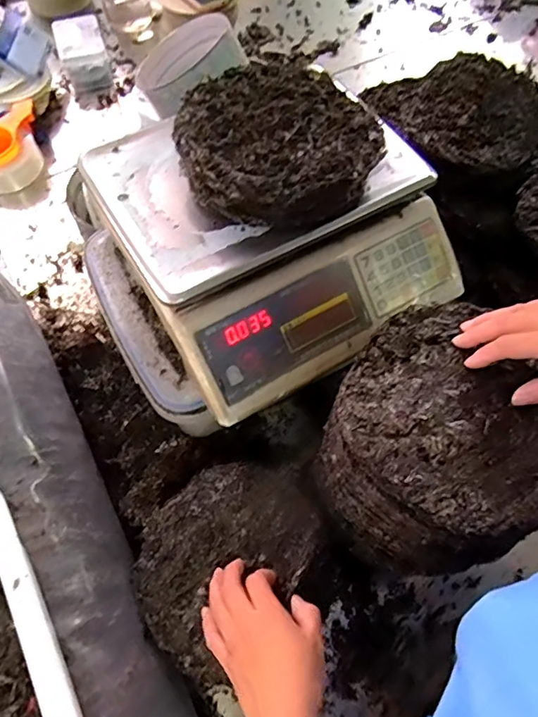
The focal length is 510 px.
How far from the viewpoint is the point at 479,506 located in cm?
37.0

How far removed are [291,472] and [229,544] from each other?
174 mm

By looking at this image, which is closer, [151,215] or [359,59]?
[151,215]

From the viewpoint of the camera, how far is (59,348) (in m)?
0.757

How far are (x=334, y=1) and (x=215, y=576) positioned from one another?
4.003ft

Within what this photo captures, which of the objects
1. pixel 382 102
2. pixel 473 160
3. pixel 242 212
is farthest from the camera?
pixel 382 102

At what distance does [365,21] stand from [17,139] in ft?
2.529

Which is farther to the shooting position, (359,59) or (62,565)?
(359,59)

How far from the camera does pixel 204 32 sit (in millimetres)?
823

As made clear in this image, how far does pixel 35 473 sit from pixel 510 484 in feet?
1.486

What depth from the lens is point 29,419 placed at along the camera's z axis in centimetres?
57.1

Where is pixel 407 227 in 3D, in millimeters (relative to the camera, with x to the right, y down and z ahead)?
(152, -143, 559)

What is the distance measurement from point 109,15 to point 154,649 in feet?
3.819

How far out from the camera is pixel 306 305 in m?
0.536

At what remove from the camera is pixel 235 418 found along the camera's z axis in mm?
515

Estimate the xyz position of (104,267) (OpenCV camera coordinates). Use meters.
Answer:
(-0.205, -0.113, 0.636)

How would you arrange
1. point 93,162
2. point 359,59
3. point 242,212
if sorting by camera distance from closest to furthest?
point 242,212 < point 93,162 < point 359,59

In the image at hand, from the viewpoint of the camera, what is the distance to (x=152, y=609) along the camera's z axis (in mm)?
504

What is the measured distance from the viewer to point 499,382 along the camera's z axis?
0.426 metres

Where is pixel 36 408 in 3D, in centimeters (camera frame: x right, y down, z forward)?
(-26.7, 5.8, 58.3)

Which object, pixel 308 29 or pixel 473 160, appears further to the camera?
pixel 308 29

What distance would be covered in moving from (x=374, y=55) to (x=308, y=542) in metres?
1.023

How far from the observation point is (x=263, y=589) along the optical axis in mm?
458
